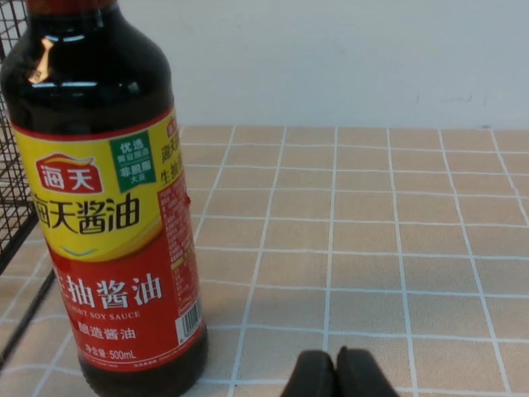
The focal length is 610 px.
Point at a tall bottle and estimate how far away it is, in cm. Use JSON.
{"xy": [87, 91], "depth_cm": 20.4}
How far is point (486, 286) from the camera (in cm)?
38.5
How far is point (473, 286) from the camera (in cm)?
38.5
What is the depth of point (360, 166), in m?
0.51
